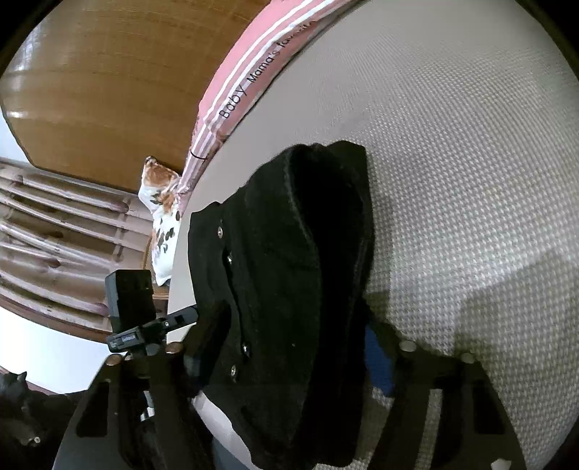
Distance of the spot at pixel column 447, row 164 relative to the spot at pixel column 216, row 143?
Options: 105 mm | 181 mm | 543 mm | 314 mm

543 mm

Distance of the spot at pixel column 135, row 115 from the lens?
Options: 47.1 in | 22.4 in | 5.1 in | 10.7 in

22.4 in

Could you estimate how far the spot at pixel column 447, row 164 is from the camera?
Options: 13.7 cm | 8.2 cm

8.2 cm

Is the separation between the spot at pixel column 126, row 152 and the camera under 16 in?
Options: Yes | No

No

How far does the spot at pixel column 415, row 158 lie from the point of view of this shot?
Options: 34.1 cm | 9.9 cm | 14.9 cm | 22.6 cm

9.9 cm

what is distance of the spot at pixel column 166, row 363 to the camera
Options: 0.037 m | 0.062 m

0.062 m

